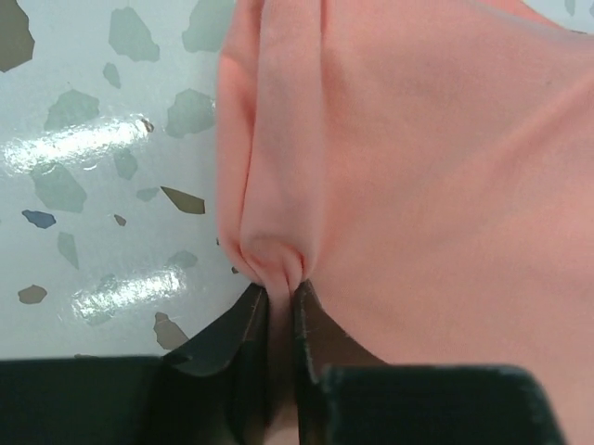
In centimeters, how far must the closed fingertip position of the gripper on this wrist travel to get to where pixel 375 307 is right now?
4.3

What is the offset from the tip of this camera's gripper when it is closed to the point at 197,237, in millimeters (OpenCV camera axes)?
(-35, -19, -1)

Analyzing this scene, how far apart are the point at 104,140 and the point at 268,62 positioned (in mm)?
67

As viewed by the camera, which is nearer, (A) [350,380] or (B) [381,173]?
(A) [350,380]

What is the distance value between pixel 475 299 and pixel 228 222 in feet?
0.380

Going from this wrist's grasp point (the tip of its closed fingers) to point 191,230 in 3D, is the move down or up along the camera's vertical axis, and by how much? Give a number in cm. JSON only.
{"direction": "up", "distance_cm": 2.2}

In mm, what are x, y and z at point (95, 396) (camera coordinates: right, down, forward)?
(-18, 15, 32)

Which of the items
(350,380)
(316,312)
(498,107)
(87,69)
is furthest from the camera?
(498,107)

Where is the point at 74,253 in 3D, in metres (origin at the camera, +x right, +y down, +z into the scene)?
(-0.090, 0.011, 0.141)

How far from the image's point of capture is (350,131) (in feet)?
0.465

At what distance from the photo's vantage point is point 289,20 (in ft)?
0.415

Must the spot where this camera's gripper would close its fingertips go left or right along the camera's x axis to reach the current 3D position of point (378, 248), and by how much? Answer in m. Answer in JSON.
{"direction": "right", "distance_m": 0.040}

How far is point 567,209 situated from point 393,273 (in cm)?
8.6

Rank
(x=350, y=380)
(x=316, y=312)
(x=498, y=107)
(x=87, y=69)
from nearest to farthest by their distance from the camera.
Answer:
(x=350, y=380) → (x=316, y=312) → (x=87, y=69) → (x=498, y=107)

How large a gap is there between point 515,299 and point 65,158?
199 millimetres

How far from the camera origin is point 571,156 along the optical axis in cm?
15.7

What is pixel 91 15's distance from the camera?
0.122 m

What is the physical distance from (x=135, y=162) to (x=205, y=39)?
0.171ft

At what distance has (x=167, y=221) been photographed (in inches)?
5.64

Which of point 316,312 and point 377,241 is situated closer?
point 316,312

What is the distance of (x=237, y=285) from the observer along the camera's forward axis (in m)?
0.154

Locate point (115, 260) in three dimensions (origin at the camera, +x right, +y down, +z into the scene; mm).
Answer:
(-75, 14, 144)

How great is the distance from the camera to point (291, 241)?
140 millimetres

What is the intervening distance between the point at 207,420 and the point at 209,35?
125mm

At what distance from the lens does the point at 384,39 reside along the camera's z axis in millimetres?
135

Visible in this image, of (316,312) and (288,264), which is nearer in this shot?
(316,312)

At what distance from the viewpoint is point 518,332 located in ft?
0.563
